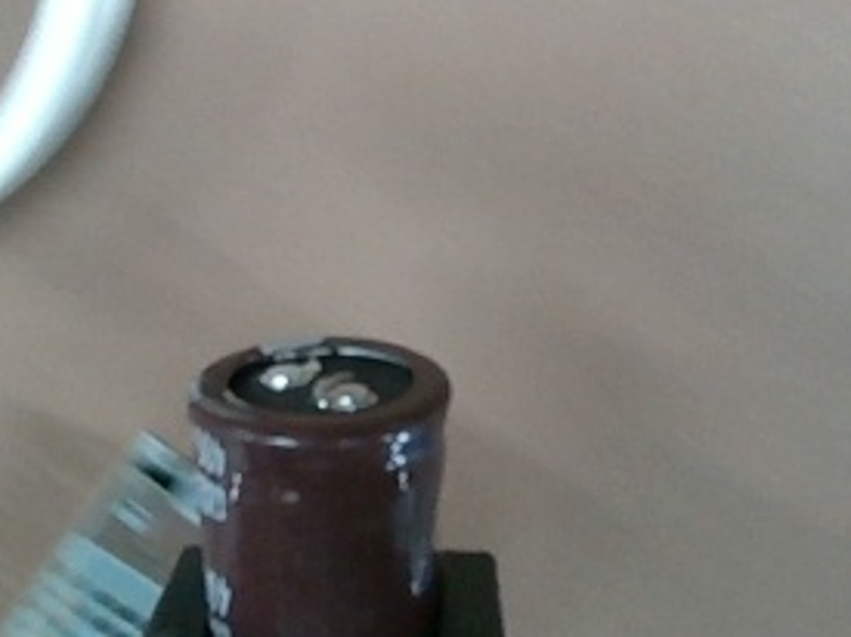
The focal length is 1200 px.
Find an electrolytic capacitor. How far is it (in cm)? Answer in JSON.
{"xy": [314, 616], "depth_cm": 13.1}
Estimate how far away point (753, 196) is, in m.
0.254
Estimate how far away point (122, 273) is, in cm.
26.7
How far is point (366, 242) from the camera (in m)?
0.262
